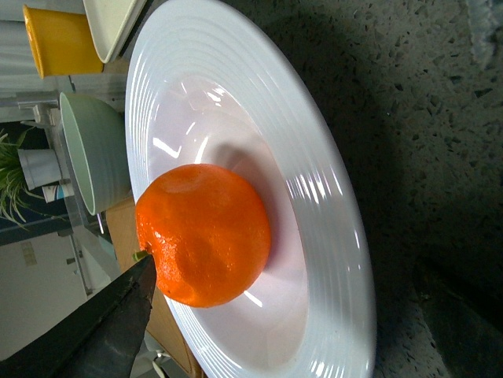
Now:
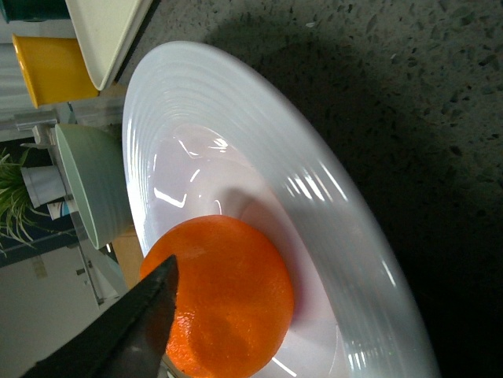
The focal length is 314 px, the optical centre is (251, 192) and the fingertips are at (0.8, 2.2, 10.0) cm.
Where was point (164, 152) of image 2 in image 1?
[167, 103]
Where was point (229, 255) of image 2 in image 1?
[216, 188]
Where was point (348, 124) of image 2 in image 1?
[320, 74]
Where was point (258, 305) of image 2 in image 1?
[238, 231]
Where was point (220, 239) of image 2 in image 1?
[209, 177]
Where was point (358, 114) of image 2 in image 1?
[328, 64]
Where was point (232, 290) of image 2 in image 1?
[215, 216]
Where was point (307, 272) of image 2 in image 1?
[287, 221]
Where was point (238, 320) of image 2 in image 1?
[219, 243]
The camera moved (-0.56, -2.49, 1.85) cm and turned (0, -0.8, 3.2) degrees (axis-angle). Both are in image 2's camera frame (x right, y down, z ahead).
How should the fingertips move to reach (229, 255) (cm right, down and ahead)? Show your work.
Match in image 1: (216, 188)
Lens distortion: small
Without the rotation = (216, 188) rotated by (0, 0.8, -3.2) degrees = (220, 190)
Disparity in y = 190 - 255 = -65 px
Pixels from centre = 190 - 192 = -2 px
Depth = (focal length * move down - pixels from centre * move ahead) / disparity = (314 * (-2.49) - (-2) * 1.85) / (-65) = (-781.86 - (-3.7)) / (-65) = -778.16 / (-65) = 12.0 cm
Right of the camera = (x - centre x) * depth / focal length = (229 - 251) * 12.0 / 314 = -0.8 cm
Down from the camera = (y - centre y) * depth / focal length = (255 - 192) * 12.0 / 314 = 2.4 cm
Offset = (right, down, depth) - fingertips = (-0.8, 2.4, 12.0) - (0.8, 2.2, 10.0) = (-1.6, 0.2, 2.0) cm
Is that point where the fingertips would close? no
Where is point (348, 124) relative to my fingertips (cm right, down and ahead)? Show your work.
Match in image 1: (320, 74)
Lens distortion: small
Without the rotation = (320, 74) rotated by (0, 0.8, -3.2) degrees = (318, 70)
Disparity in y = 70 - 124 = -54 px
Pixels from centre = 70 - 192 = -122 px
Depth = (focal length * move down - pixels from centre * move ahead) / disparity = (314 * (-2.49) - (-122) * 1.85) / (-54) = (-781.86 - (-225.7)) / (-54) = -556.16 / (-54) = 10.3 cm
Right of the camera = (x - centre x) * depth / focal length = (348 - 251) * 10.3 / 314 = 3.2 cm
Down from the camera = (y - centre y) * depth / focal length = (124 - 192) * 10.3 / 314 = -2.2 cm
Offset = (right, down, depth) - fingertips = (3.2, -2.2, 10.3) - (0.8, 2.2, 10.0) = (2.4, -4.4, 0.3) cm
Is that point where the fingertips would close? no
